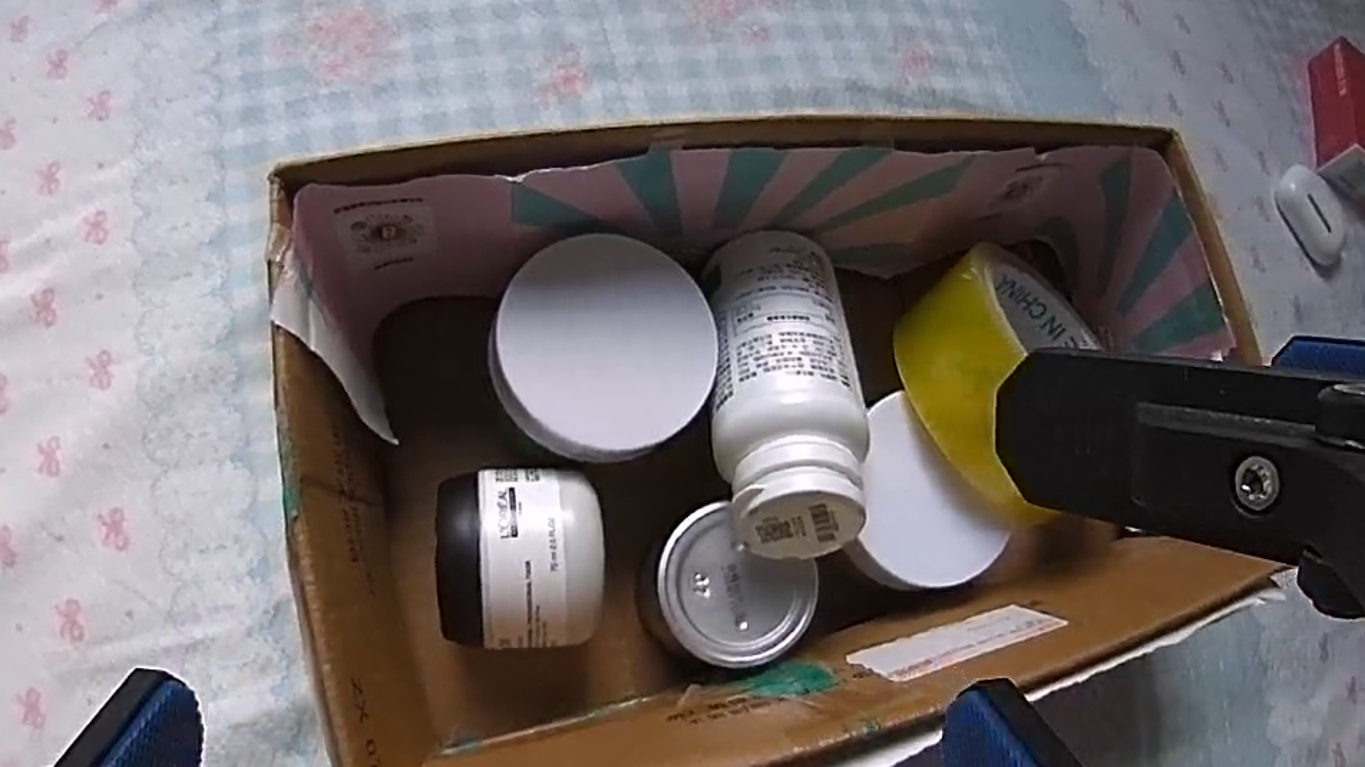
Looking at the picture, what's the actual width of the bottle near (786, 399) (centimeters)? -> 4.5 centimeters.
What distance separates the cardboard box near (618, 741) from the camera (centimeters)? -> 23.1 centimeters.
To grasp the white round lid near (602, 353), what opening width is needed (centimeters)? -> 7.0 centimeters.
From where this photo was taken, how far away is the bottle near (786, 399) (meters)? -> 0.252 meters.
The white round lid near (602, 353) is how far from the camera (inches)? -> 10.4 inches.
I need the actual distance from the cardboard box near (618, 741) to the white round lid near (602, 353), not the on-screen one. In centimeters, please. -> 11.3 centimeters.
